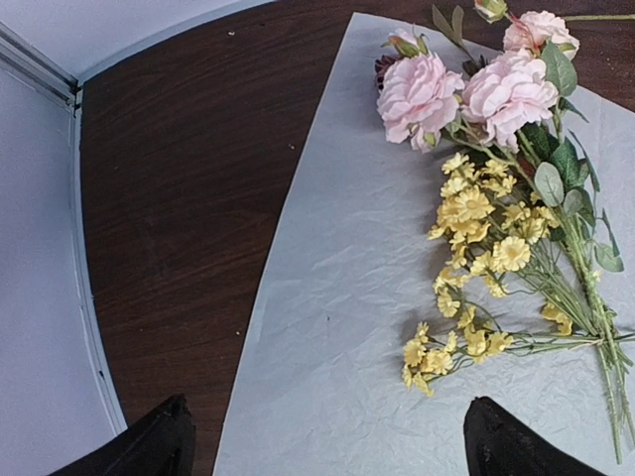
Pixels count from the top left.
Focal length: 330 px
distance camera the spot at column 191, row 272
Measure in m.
0.272 m.

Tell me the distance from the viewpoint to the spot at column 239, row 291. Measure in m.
0.267 m.

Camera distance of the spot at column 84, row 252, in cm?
28.2 cm.

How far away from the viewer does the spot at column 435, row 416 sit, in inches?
9.6 in.

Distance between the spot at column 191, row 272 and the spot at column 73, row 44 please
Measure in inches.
13.1 in.

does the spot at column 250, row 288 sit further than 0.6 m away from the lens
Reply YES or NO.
NO.

